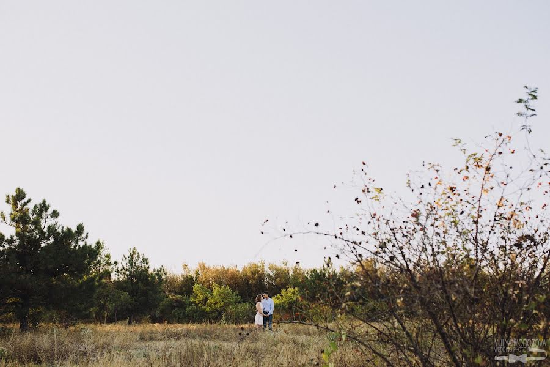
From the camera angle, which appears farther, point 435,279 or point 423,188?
point 423,188

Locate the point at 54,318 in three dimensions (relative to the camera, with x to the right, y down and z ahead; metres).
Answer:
(-9.51, 5.80, 16.39)

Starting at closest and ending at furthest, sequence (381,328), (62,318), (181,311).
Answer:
(381,328)
(62,318)
(181,311)

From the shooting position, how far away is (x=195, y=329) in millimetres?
13578

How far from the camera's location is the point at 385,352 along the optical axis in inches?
223

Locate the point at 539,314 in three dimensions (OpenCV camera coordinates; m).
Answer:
(2.07, 1.03, 2.98)

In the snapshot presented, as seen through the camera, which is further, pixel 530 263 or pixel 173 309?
pixel 173 309

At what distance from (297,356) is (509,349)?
403cm

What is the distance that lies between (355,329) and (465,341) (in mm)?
1348

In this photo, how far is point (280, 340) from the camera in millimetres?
9305

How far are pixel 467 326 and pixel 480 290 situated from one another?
0.32 m

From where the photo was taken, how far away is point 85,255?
14141 millimetres

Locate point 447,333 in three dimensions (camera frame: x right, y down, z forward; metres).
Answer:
(1.51, 1.31, 3.32)

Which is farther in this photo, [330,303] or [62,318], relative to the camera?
[62,318]

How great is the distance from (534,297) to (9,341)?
10323 mm

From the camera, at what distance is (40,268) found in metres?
13.5

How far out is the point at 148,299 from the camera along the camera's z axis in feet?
68.9

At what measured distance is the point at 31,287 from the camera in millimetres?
12672

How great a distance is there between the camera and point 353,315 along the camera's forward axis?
3.38 meters

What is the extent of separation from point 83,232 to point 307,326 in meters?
9.08

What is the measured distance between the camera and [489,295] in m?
3.26

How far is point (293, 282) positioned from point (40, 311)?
13.9m

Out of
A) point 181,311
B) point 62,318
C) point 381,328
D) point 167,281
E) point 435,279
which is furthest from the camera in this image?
point 167,281
